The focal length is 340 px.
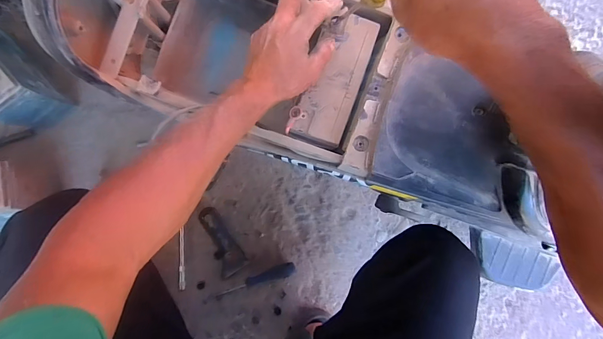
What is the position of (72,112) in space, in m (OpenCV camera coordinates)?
(-0.455, -0.114, 0.675)

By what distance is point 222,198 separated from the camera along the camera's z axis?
0.73m

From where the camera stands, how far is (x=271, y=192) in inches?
28.54

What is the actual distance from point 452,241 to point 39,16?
0.55 m

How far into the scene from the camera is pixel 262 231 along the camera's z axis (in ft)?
2.35

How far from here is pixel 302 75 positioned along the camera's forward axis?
409 mm

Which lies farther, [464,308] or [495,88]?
[464,308]

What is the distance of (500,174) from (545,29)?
21.0 cm

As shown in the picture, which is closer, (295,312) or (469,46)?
(469,46)

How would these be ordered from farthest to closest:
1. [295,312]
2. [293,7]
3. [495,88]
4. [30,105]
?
[295,312] → [30,105] → [293,7] → [495,88]

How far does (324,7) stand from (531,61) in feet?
0.83

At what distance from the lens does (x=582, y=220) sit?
0.734 feet

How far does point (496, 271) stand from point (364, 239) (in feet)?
0.82

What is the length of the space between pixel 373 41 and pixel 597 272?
354 millimetres

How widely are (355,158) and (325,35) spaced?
0.17 m

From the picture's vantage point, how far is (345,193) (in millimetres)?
741

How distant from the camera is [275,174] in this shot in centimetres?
72.6

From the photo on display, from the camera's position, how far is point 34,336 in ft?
0.68

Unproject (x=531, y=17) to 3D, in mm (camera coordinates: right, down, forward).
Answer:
(147, -97, 217)

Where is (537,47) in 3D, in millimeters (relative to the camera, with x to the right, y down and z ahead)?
(148, -77, 214)

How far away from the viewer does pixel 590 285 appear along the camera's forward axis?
0.775ft

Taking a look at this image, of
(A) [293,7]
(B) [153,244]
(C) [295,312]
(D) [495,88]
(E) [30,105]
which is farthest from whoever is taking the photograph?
(C) [295,312]

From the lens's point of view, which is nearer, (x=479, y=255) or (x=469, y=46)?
(x=469, y=46)
